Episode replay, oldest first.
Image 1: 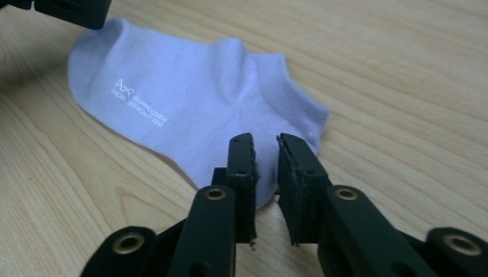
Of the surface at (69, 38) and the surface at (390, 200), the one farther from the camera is the surface at (69, 38).
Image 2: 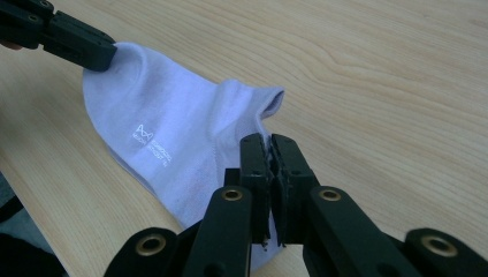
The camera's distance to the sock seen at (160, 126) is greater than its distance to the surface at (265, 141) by 6.9 cm.
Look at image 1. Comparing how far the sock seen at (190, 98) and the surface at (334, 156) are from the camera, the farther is the sock seen at (190, 98).
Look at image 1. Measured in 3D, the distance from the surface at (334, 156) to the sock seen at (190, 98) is 8.5 cm.
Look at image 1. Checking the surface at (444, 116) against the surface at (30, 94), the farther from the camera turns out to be the surface at (30, 94).
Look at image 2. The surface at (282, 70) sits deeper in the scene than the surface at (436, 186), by 6.5 cm.
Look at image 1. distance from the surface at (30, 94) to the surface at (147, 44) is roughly 9.2 cm
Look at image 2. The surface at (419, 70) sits 20.2 cm from the camera.
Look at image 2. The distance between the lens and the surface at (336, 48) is 22.7 cm.
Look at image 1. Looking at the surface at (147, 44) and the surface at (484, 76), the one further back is the surface at (147, 44).
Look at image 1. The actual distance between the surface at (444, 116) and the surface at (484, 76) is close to 3.5 cm.
